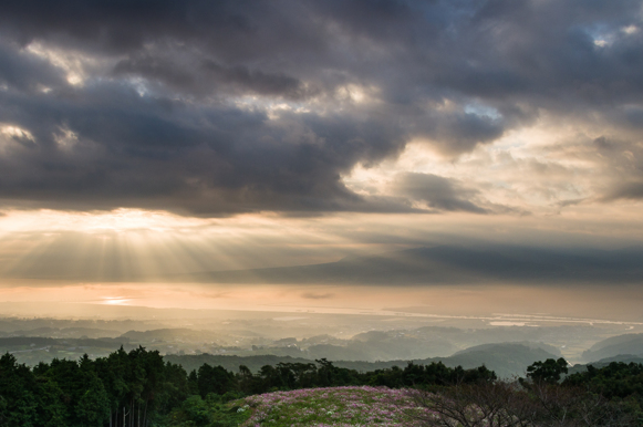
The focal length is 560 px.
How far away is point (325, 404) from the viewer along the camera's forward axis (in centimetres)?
5849

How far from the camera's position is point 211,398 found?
66627 millimetres

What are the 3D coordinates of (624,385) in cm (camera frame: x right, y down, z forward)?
(3345, 1968, 6557)

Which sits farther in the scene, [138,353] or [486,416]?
[138,353]

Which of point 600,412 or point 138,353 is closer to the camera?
point 600,412

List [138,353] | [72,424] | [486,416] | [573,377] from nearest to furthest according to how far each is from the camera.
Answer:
[486,416] → [72,424] → [138,353] → [573,377]

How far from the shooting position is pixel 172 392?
68.3m

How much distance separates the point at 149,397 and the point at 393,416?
28464mm

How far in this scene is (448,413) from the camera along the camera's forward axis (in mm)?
28825

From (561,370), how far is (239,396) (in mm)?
45438

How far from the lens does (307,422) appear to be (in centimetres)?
5233

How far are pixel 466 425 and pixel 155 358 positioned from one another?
149 feet

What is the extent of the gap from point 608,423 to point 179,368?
60.3 m

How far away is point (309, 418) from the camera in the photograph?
53.2 meters

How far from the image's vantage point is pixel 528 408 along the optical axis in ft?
84.4

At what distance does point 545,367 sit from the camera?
3214 inches

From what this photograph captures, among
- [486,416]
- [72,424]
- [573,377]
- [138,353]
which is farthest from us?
[573,377]

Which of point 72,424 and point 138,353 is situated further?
point 138,353

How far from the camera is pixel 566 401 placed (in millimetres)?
31423

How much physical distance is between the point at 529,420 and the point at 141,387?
4546 cm

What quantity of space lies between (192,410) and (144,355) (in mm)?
9022

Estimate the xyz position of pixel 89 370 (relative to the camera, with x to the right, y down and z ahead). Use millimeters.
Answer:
(-23659, 16036, 53241)

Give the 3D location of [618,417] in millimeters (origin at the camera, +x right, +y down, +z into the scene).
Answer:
(14955, 10616, 29730)
